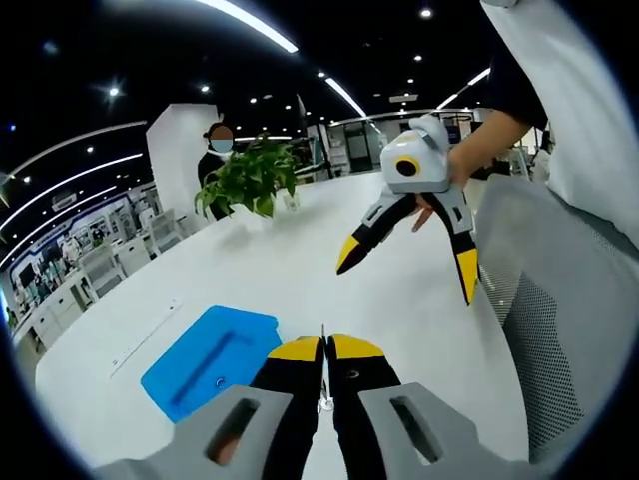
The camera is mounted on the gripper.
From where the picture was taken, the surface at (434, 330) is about 211 mm away.
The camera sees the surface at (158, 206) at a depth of 4326 mm.
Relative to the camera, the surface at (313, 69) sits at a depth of 2933 mm.
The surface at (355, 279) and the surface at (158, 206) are 6075 mm apart.
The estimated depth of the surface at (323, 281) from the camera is 370 mm.
